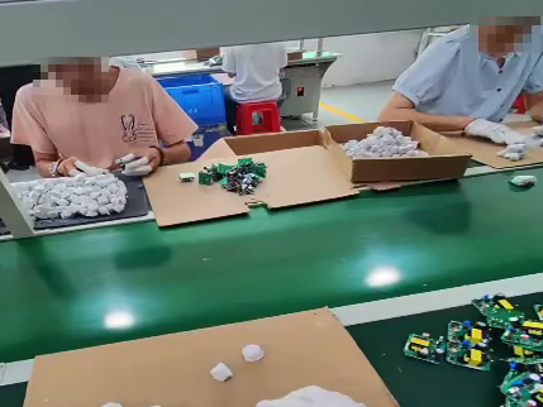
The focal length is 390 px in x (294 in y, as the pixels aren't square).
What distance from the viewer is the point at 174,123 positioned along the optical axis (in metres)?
1.315

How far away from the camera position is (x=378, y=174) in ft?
3.038

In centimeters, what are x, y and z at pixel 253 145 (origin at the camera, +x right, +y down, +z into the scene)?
(-7.0, -26.3, 151.4)

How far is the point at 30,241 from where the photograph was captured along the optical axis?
746 mm

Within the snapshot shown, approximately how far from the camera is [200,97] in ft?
10.110

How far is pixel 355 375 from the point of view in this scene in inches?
15.70

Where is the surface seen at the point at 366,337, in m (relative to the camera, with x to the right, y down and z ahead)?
(0.116, 0.217, 0.460)

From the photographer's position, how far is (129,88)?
119.5 centimetres

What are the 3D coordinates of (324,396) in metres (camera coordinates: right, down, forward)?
(0.050, 0.229, 0.322)

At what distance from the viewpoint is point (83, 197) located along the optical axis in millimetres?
836

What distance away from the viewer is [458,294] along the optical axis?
21.60 inches

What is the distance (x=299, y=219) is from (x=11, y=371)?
700 millimetres

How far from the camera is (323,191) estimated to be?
889mm
